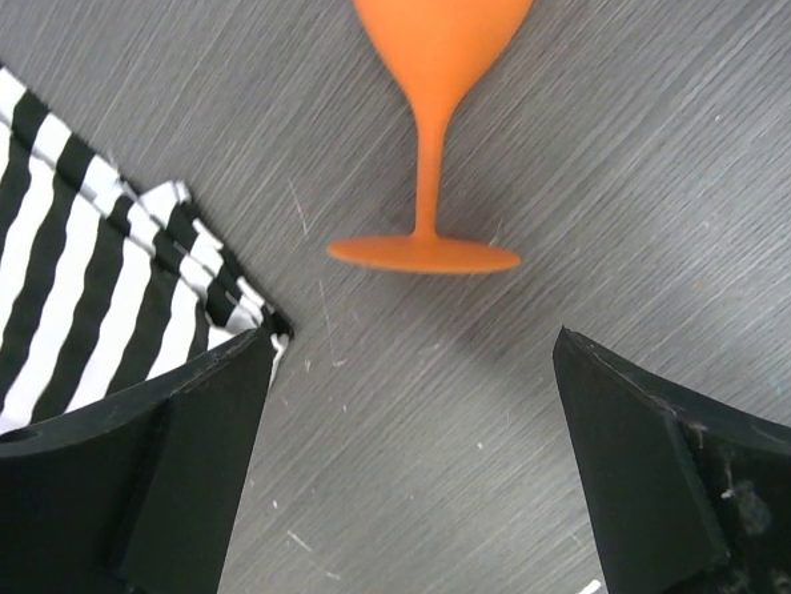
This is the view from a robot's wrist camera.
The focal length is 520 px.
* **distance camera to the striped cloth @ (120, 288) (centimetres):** 28.3
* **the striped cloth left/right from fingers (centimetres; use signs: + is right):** -16.1
